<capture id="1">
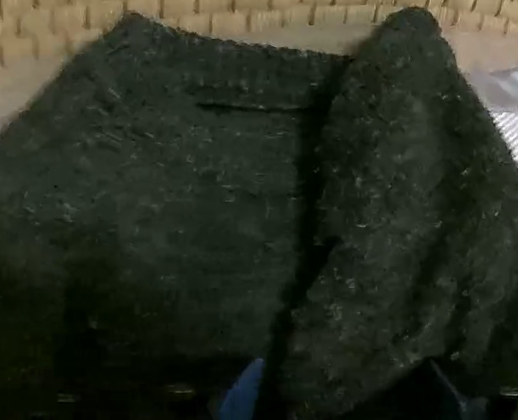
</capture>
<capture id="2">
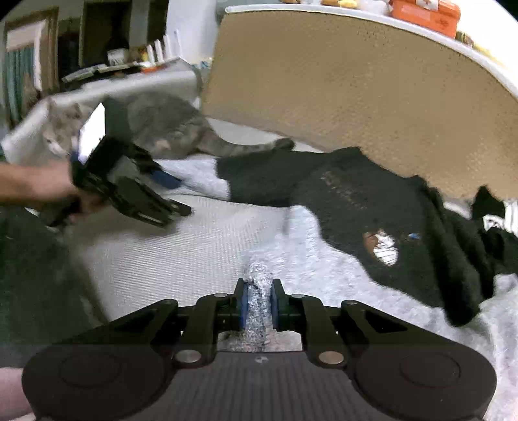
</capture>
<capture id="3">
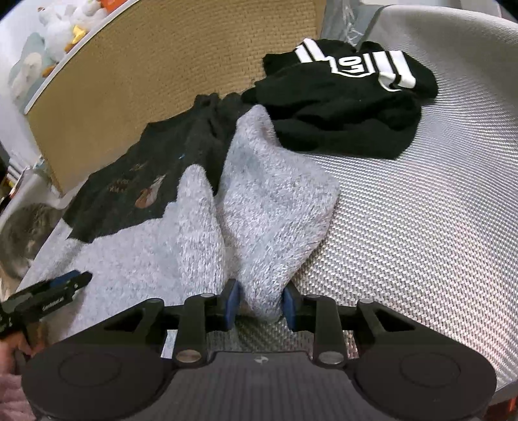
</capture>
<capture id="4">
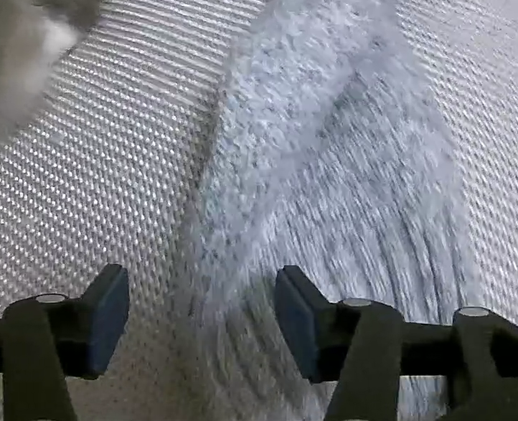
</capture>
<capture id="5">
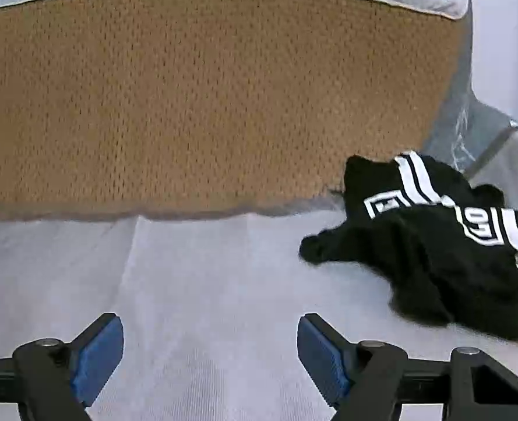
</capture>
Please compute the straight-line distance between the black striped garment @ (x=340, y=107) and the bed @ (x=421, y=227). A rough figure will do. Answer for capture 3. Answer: 0.16 metres
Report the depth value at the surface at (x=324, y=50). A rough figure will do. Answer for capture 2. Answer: 0.50 metres
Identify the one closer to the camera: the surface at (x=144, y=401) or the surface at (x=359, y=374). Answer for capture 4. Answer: the surface at (x=359, y=374)
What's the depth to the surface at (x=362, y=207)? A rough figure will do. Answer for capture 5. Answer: 0.69 metres
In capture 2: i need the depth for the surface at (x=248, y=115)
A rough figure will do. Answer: 0.69 metres
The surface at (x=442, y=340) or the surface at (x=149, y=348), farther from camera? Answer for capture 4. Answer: the surface at (x=149, y=348)
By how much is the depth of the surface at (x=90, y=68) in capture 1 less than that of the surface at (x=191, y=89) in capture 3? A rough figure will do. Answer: 0.31 metres
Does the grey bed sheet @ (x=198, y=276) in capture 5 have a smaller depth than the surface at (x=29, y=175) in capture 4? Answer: no
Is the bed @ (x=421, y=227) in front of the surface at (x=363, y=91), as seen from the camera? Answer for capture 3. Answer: yes
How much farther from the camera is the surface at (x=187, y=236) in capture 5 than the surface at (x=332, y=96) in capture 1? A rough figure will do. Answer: 0.49 metres
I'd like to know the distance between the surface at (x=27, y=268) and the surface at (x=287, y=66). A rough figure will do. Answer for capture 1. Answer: 0.12 metres
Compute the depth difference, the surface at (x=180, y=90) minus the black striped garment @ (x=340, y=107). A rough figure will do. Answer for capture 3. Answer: 0.27 metres
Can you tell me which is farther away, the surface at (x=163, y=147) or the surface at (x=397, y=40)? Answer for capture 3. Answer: the surface at (x=163, y=147)
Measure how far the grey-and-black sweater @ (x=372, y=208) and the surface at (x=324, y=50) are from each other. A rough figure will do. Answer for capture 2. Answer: 0.44 metres
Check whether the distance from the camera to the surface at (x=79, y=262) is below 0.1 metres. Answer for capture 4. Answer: no
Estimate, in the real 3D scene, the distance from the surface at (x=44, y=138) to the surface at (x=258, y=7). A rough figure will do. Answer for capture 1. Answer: 0.12 metres
